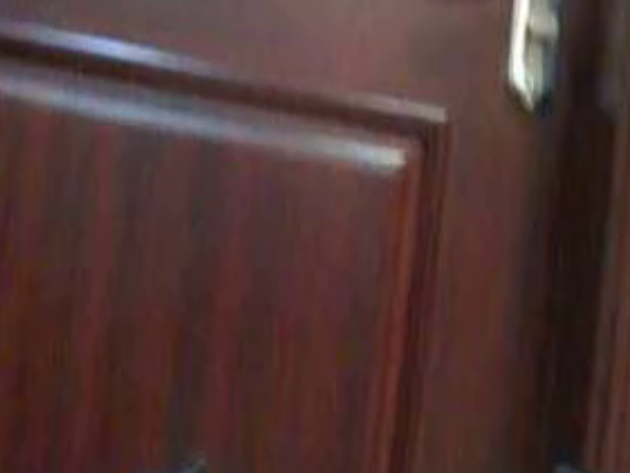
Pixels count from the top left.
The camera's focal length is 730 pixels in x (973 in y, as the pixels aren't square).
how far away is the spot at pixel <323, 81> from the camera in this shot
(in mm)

about 656 millimeters

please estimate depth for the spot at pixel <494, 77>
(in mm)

about 656 millimeters

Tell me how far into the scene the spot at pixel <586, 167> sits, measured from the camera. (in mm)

about 615 millimeters

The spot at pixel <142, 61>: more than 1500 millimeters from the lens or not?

no

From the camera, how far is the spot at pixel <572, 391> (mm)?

about 592 millimeters

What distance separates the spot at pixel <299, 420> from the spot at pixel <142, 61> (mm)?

about 278 millimeters

